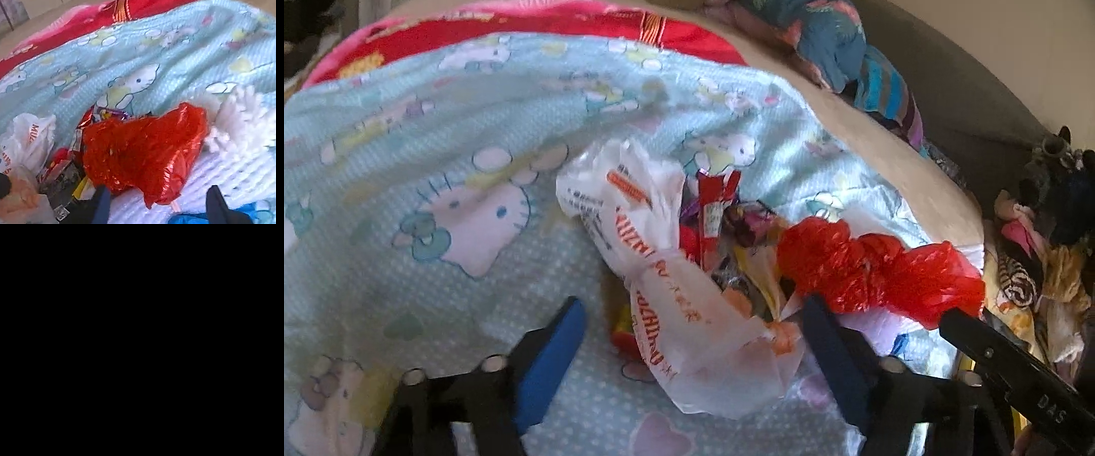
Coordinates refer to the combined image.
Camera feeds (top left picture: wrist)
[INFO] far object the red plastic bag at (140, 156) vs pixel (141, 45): pixel (141, 45)
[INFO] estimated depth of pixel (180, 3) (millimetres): 603
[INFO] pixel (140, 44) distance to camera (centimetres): 50
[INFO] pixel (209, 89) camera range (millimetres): 307
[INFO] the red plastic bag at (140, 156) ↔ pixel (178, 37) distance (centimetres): 38
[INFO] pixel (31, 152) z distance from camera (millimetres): 253
